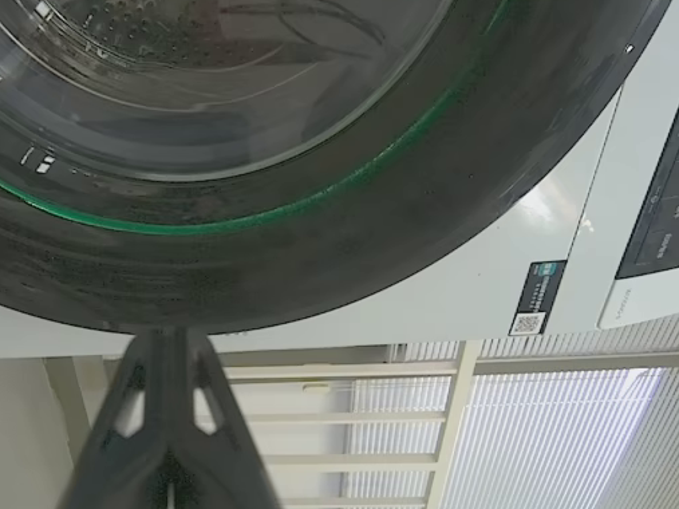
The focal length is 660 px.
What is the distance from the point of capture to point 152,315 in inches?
15.72

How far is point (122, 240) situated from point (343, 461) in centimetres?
157.1

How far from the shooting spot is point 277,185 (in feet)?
1.333

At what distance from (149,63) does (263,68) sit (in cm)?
6.9

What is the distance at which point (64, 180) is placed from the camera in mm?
384

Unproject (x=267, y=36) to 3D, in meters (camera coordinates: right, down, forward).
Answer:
(-0.042, -0.129, 0.389)

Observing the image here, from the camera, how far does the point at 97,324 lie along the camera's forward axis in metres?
0.395

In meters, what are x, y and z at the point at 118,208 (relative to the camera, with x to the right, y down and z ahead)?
(-0.137, -0.029, 0.394)

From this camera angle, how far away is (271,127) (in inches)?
15.89

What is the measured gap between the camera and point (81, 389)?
5.024 feet

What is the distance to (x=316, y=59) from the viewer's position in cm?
39.6

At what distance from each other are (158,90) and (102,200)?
7.7 cm

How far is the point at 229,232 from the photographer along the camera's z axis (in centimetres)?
40.7

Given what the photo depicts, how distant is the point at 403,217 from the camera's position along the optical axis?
40.4 centimetres

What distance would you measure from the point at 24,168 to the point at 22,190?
0.048ft

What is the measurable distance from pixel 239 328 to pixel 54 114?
17.8 centimetres

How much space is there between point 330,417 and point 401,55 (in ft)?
4.967

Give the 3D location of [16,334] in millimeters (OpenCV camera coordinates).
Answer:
(-225, 56, 423)
